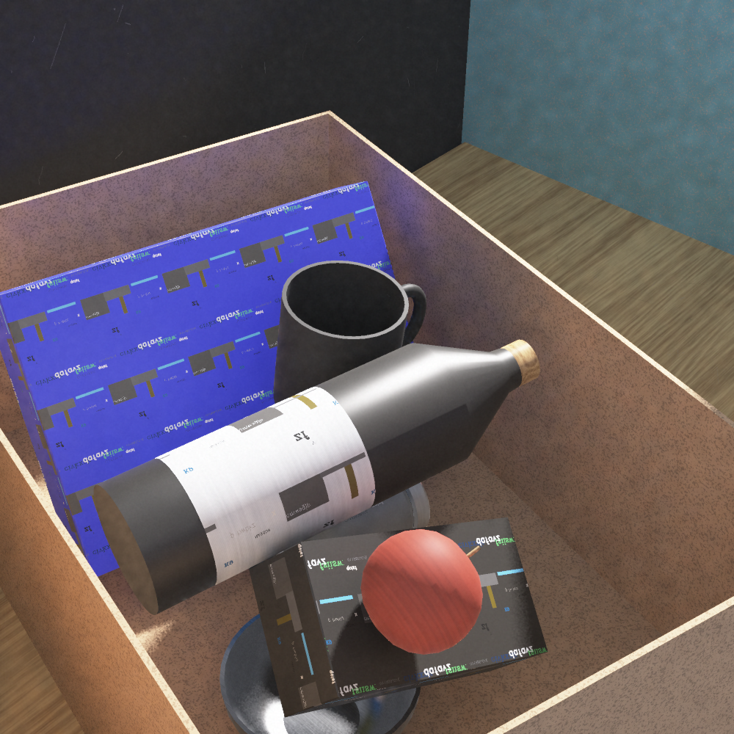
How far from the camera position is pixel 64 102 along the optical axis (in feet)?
3.60

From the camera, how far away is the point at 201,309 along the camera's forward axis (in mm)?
1004

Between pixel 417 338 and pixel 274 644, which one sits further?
pixel 417 338

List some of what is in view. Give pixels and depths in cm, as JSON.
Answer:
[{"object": "mug", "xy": [340, 312], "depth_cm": 101.5}, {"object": "box", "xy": [344, 638], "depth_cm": 79.9}]

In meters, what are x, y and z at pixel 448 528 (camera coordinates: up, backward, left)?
(-0.106, -0.886, -0.053)

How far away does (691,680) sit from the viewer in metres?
0.76

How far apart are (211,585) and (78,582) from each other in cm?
9.2

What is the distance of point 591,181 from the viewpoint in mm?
1484

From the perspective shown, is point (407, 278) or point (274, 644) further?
point (407, 278)

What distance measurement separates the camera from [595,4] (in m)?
1.37

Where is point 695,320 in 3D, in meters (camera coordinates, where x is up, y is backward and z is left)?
(0.045, -1.313, -0.320)

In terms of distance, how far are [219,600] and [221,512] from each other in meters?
0.23

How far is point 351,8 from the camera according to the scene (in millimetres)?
1327

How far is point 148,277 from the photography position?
98.4 cm

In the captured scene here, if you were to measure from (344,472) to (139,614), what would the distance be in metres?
0.26

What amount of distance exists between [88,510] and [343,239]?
288 mm

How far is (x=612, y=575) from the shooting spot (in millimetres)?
1029

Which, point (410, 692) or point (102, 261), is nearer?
point (410, 692)
